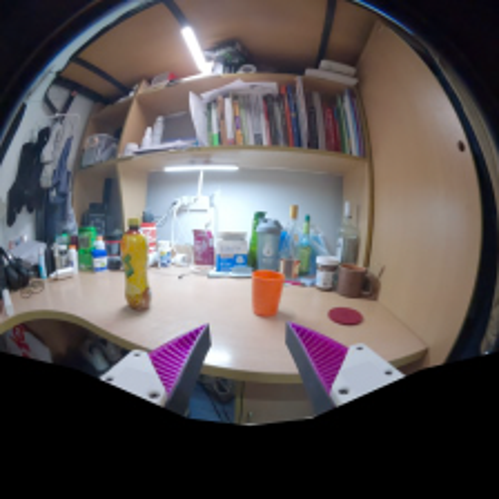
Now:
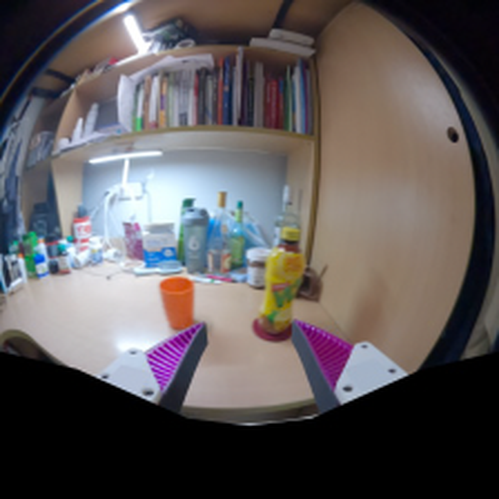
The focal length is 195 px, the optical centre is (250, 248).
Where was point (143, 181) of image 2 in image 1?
[211, 195]
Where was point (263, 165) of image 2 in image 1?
[321, 186]
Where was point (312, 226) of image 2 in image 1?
[370, 235]
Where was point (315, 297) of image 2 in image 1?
[374, 296]
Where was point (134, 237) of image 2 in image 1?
[206, 243]
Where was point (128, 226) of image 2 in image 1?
[200, 233]
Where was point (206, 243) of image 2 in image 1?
[278, 251]
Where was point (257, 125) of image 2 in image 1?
[321, 148]
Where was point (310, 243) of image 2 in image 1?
[368, 251]
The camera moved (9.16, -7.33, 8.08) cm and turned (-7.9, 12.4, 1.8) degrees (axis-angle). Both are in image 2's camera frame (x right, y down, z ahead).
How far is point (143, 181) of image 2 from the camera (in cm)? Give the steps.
In image 1: (211, 195)
Lens distortion: too large to triangulate
Estimated depth ≈ 78.5 cm
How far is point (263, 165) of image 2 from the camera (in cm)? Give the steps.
In image 1: (321, 186)
Lens distortion: too large to triangulate
Estimated depth ≈ 86.0 cm
